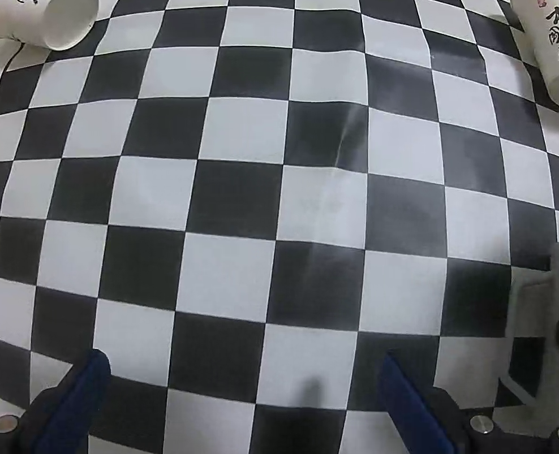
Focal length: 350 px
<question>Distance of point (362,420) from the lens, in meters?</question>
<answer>Around 0.147 meters.</answer>
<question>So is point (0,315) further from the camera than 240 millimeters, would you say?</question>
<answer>No.</answer>
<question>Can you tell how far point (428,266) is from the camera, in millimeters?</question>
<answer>Around 163 millimeters.</answer>
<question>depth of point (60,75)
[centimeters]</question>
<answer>Around 19.1 centimeters.</answer>
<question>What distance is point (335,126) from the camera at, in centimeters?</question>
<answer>Around 17.9 centimeters.</answer>
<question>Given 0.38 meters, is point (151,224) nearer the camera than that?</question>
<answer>Yes.</answer>
